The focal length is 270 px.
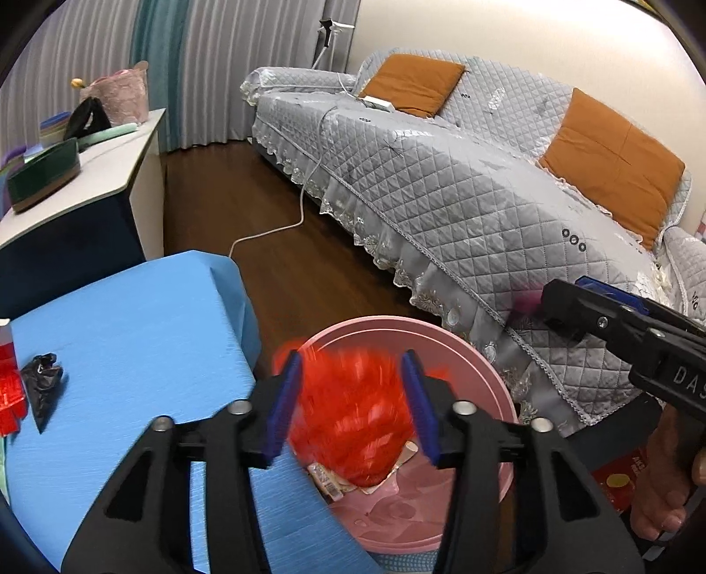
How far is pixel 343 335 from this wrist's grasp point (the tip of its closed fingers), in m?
0.160

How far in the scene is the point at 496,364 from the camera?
1.589ft

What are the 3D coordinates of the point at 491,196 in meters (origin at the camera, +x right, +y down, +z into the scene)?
(0.242, -0.160, 0.416)

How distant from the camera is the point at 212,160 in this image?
1.402 metres

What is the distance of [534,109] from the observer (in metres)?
0.731

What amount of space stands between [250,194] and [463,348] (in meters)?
1.102

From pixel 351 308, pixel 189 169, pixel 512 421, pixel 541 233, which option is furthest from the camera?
pixel 189 169

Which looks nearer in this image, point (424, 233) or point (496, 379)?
point (496, 379)

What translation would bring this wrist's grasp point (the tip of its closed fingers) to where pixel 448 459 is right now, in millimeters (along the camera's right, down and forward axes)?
(26, 11, -71)

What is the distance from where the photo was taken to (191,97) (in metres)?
1.300

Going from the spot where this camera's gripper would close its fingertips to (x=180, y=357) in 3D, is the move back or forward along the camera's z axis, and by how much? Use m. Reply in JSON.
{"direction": "forward", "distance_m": 0.055}

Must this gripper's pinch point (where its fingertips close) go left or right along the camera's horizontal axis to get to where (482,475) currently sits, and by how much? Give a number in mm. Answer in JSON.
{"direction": "right", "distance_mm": 30}

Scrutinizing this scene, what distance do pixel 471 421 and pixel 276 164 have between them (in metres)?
1.334

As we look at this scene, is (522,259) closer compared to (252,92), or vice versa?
(522,259)

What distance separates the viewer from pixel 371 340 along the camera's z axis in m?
0.311

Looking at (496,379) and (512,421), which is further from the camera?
(496,379)

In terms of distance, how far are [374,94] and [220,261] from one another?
1.281 meters

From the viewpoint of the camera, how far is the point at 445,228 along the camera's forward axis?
51.9 cm

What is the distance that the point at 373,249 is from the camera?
73.7 cm

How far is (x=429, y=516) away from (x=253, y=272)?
2.334 feet

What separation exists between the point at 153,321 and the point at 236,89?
80.70 inches

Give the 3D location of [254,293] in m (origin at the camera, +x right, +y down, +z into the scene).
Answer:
(-0.259, 0.015, 0.681)

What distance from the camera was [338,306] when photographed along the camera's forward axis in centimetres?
70.1

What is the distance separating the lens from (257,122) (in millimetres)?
1259

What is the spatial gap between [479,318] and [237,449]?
530mm

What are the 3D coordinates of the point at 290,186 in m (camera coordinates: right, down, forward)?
(-0.303, -0.484, 1.208)

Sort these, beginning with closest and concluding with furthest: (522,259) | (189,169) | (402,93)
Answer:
1. (522,259)
2. (402,93)
3. (189,169)
